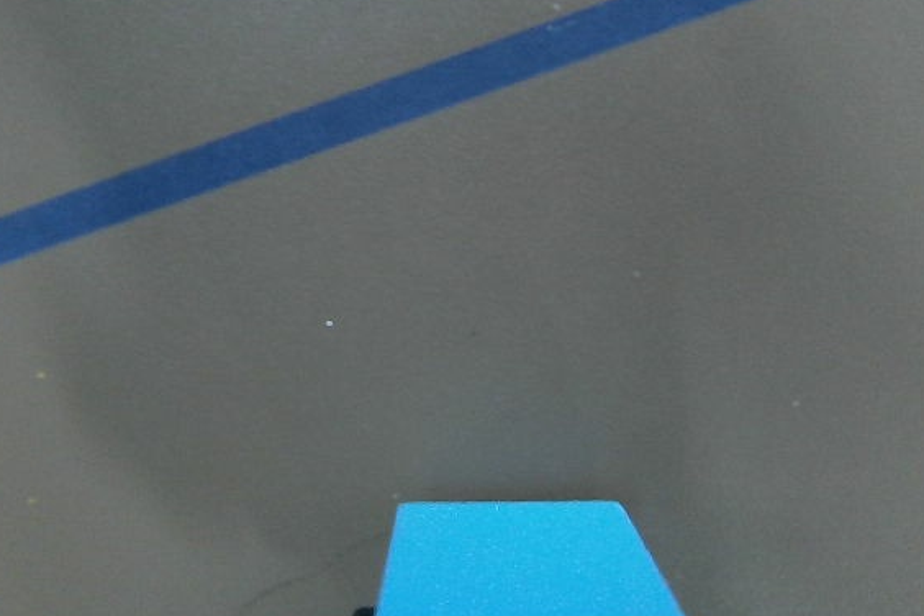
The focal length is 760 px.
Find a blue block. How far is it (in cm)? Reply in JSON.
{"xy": [472, 566], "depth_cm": 13.6}
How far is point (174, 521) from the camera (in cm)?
17.3
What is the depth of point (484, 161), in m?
0.170
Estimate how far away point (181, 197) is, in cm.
17.1
